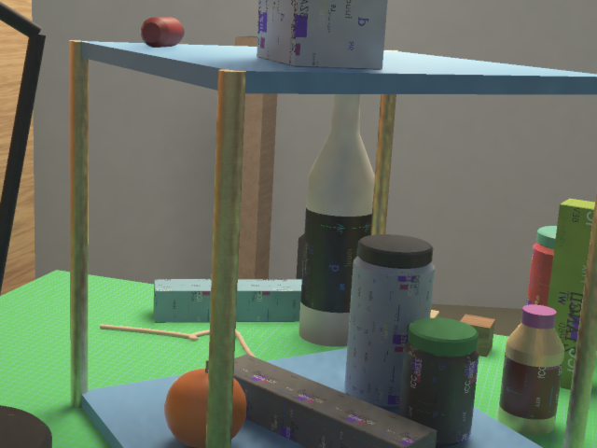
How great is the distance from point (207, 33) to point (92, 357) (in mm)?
3218

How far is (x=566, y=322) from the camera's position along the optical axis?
933mm

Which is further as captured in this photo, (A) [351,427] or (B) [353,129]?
(B) [353,129]

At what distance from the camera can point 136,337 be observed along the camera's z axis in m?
1.023

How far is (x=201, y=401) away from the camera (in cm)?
72.0

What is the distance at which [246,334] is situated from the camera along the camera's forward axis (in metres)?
1.051

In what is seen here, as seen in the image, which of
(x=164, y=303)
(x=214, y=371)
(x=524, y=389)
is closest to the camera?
(x=214, y=371)

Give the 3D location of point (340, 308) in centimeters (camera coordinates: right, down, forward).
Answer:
(4.6, 9.4, 101.8)

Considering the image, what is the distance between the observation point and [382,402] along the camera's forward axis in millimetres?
834

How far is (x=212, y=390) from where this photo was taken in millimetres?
562

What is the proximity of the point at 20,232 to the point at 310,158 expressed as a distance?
295.3cm

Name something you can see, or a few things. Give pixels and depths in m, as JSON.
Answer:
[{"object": "plug", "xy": [161, 32], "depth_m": 0.722}, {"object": "bottle", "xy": [335, 226], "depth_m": 0.997}]

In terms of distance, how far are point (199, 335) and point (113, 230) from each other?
129.31 inches

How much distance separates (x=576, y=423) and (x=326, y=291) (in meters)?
0.346

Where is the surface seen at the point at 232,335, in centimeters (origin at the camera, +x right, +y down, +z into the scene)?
(-4.0, 6.8, 55.6)

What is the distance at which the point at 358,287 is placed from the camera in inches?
32.61

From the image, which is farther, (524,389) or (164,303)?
(164,303)

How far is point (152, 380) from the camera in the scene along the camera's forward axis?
0.877 m
